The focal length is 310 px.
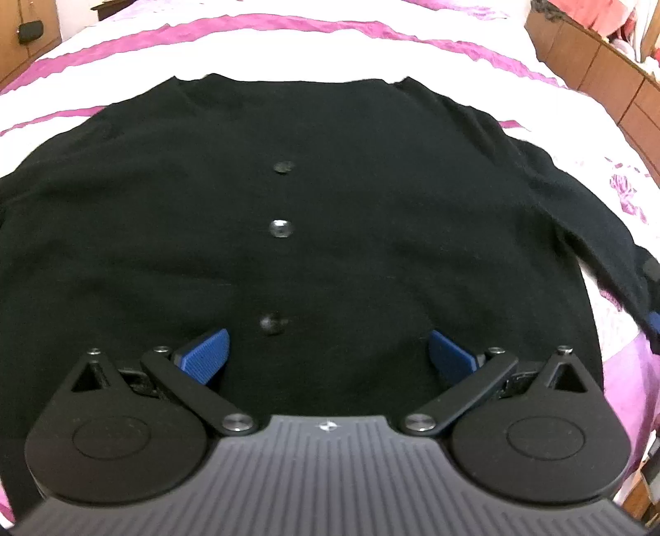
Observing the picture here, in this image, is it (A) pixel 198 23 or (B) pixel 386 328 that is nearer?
(B) pixel 386 328

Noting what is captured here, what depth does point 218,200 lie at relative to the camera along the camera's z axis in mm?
177

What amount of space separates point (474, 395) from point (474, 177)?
199mm

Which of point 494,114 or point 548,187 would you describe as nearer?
point 548,187

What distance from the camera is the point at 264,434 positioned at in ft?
0.183

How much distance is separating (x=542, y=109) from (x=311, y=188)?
40.3cm

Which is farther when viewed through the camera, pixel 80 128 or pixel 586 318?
pixel 80 128

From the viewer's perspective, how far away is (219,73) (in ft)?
0.905

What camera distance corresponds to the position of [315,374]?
0.130 meters

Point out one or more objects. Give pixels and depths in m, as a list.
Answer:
- floral bedspread [314,49]: 0.318 m
- black cardigan [371,230]: 0.178 m

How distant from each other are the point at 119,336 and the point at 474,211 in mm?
232

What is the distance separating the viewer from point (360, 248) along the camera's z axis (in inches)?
6.72

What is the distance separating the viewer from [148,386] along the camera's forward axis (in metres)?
0.081

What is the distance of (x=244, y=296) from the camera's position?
0.147 metres

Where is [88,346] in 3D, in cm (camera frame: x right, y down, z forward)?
(-12.6, 4.6, 12.0)

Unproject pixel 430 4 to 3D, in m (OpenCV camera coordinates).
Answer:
(0.302, -0.758, 0.647)

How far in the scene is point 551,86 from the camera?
42.4 centimetres

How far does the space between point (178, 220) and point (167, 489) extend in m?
0.156
